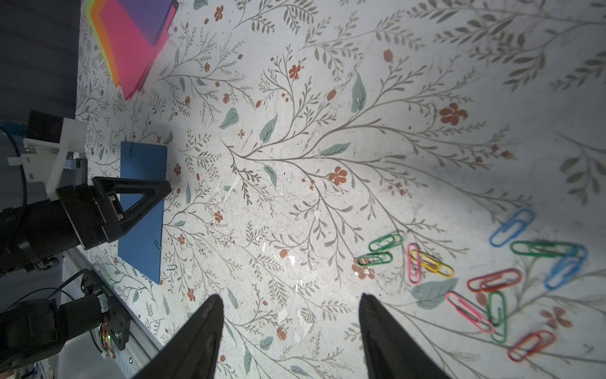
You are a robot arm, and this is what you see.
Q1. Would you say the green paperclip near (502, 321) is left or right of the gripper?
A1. Right.

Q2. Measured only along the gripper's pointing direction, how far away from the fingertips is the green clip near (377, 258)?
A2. 6.6 cm.

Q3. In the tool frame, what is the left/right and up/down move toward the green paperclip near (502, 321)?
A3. Right: 13.2 cm, down: 4.5 cm.

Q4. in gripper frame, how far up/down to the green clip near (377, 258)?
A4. Down: 3.7 cm.

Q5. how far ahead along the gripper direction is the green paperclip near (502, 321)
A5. 2.4 cm.

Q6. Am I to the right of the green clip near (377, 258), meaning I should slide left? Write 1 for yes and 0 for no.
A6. 0

